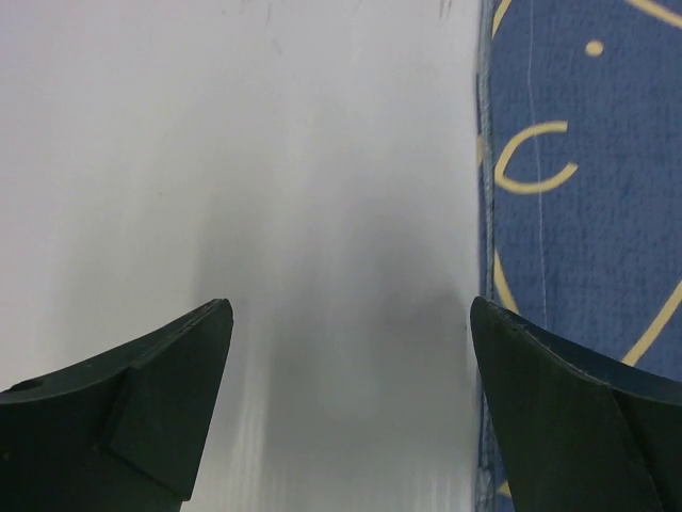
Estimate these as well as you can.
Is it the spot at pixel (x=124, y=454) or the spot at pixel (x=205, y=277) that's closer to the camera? spot at pixel (x=124, y=454)
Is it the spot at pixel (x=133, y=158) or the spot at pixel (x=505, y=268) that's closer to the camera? spot at pixel (x=505, y=268)
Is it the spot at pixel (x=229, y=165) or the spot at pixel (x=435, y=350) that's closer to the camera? spot at pixel (x=435, y=350)
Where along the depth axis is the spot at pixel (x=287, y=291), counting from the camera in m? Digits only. 0.167
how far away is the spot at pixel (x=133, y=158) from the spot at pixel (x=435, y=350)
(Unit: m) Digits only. 0.156
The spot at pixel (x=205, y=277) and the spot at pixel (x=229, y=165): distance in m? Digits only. 0.050
